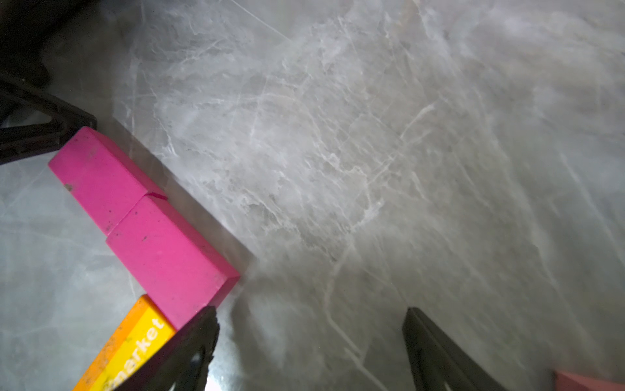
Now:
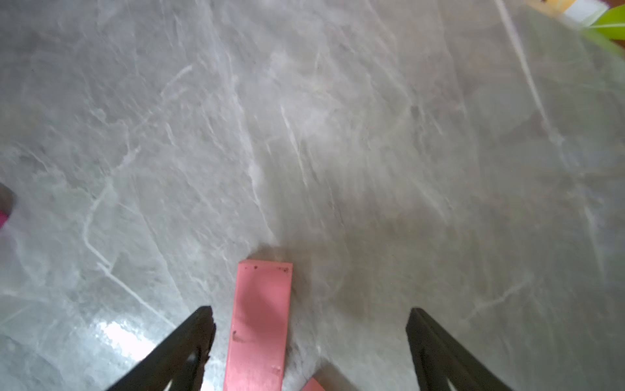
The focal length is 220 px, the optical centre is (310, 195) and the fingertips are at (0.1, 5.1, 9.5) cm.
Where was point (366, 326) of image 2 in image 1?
out of view
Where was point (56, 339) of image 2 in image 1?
out of view
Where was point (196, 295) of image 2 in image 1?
out of view
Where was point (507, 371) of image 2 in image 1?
out of view
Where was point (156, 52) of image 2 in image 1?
[389, 90]
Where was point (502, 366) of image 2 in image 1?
out of view
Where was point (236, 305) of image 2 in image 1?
out of view
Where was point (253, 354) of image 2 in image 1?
out of view
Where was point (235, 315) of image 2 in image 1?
out of view
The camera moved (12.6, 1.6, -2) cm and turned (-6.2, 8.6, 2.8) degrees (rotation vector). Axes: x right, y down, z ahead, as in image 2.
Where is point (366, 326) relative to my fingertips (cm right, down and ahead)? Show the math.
In image 1: out of view, so can't triangulate
Depth ≈ 12.8 cm
Right of the camera ≈ 3.3 cm
Down from the camera ≈ 7.2 cm
From the fingertips = (right, down, depth) - fingertips = (3.3, 7.2, 12.8) - (0.1, 5.1, 9.5) = (3.2, 2.1, 3.3) cm
Is that point where the fingertips would close? no
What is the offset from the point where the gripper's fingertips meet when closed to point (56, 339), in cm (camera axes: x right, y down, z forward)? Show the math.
In image 1: out of view, so can't triangulate
Depth ≈ 12.0 cm
Right of the camera ≈ -13.9 cm
Down from the camera ≈ 7.4 cm
From the fingertips = (right, down, depth) - fingertips = (-13.9, 7.4, 12.0) - (0.1, 5.1, 9.5) = (-14.0, 2.3, 2.5) cm
Is that point where the fingertips would close? no
